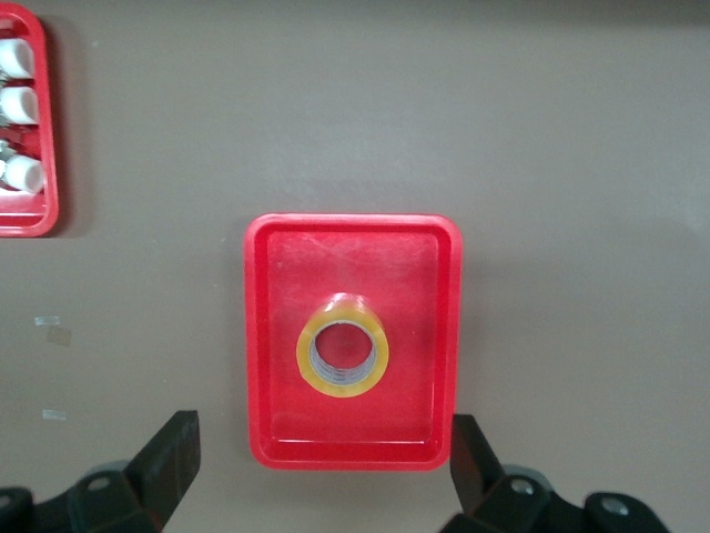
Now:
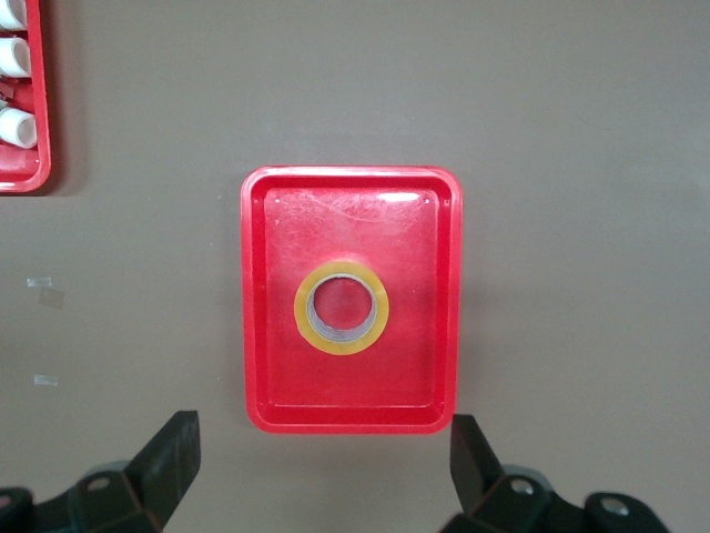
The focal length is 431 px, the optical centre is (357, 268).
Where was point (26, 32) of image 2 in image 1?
[33, 81]
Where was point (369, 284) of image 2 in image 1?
[370, 330]
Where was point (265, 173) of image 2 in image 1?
[269, 220]
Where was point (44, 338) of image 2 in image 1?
[52, 375]
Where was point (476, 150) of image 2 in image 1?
[476, 196]
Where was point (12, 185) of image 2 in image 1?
[20, 229]
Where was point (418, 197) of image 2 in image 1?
[419, 241]
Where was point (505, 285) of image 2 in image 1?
[503, 327]
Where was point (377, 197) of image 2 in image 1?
[379, 241]
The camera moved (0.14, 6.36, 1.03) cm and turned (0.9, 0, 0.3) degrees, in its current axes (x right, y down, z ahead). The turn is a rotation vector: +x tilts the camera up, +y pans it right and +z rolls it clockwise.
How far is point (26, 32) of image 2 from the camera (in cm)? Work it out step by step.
In image 1: (33, 81)
Lens distortion: small
With the camera's turn undone = (33, 81) rotated by (-0.9, 0, -0.3) degrees = (34, 91)
Disparity in y = 91 - 32 = 59 px
Pixels from centre = 91 - 268 = -177 px
Depth = (focal length * move down - pixels from centre * move ahead) / disparity = (431 * 6.36 - (-177) * 1.03) / 59 = (2741.16 - (-182.31)) / 59 = 2923.47 / 59 = 49.6 cm
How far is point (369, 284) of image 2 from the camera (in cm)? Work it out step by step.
In image 1: (370, 330)
Lens distortion: small
With the camera's turn undone = (370, 330) rotated by (-0.9, 0, -0.3) degrees = (370, 337)
Disparity in y = 337 - 284 = 53 px
Pixels from centre = 337 - 268 = 69 px
Depth = (focal length * move down - pixels from centre * move ahead) / disparity = (431 * 6.36 - 69 * 1.03) / 53 = (2741.16 - 71.07) / 53 = 2670.09 / 53 = 50.4 cm
